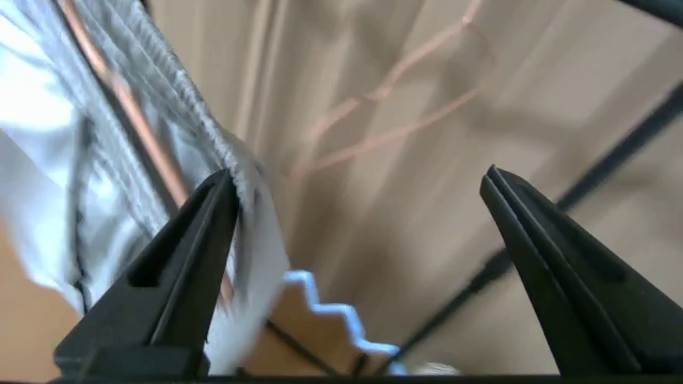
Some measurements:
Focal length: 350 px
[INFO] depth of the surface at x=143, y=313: 0.084 m
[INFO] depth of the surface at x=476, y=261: 0.729 m
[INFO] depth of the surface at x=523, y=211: 0.119 m
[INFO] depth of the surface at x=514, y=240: 0.124 m
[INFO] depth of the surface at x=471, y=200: 0.650 m
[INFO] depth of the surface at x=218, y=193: 0.134 m
